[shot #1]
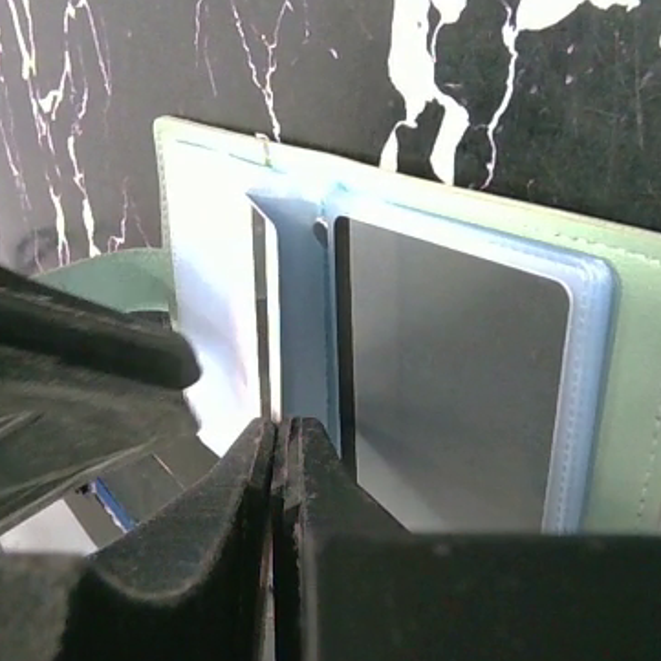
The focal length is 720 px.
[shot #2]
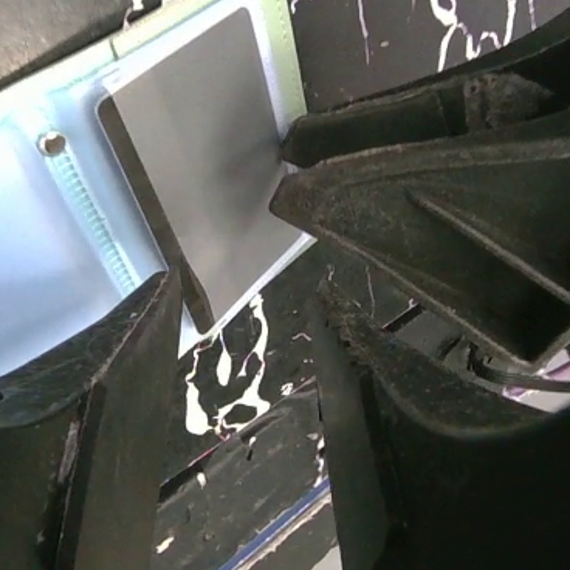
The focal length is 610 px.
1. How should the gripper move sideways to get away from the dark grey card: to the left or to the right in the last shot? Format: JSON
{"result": "right"}
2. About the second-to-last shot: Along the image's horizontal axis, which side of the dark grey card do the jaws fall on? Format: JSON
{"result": "left"}
